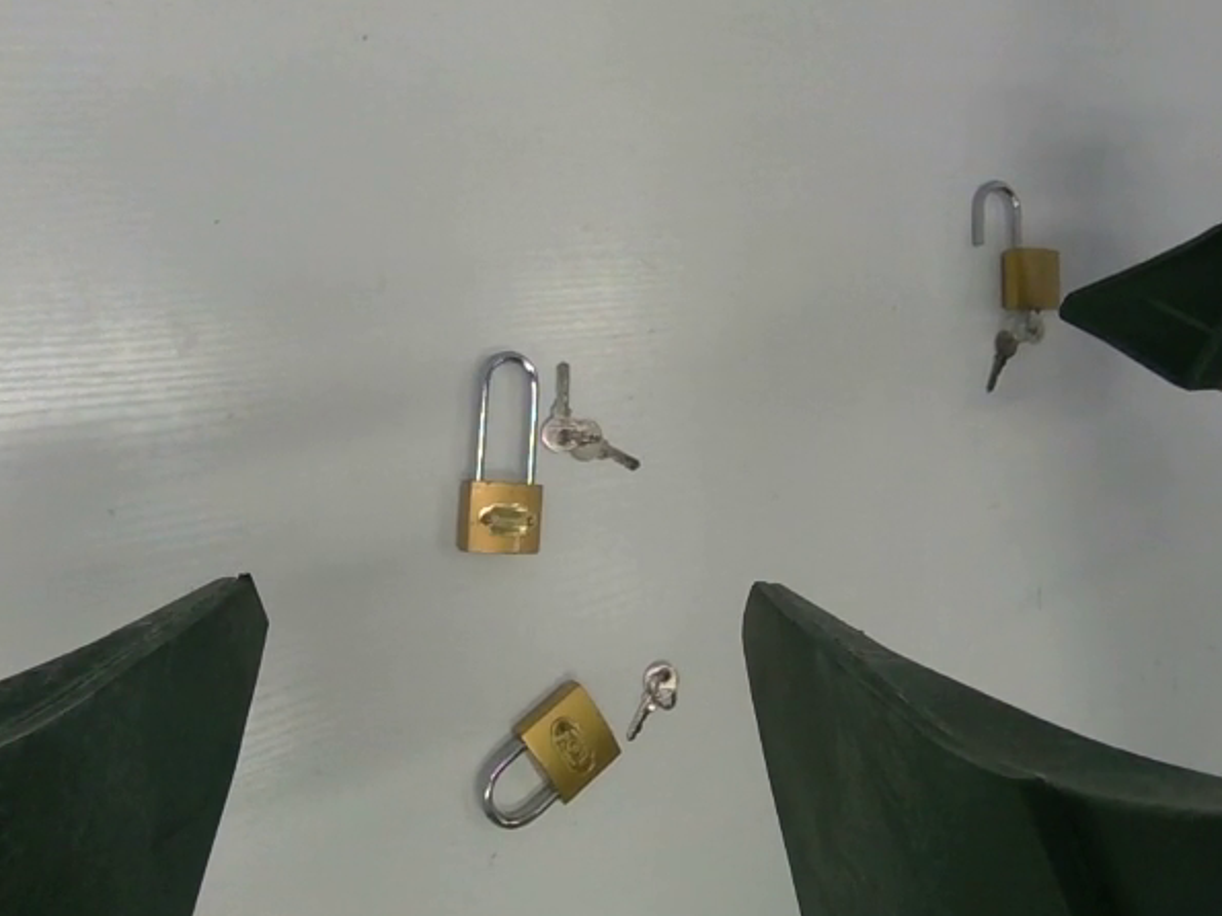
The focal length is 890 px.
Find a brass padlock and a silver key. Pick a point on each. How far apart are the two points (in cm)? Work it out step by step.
Brass padlock: pixel (567, 742), depth ≈ 34.1 cm
Silver key: pixel (664, 676), depth ≈ 37.2 cm
Gap in the image plane ≈ 4.6 cm
Depth gap = 37.2 - 34.1 = 3.1 cm
Distance = √(gap in the image plane² + depth gap²) = √(4.6² + 3.1²) = 5.5 cm
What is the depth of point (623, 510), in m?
0.36
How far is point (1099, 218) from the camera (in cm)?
50.1
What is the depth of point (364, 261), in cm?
30.2
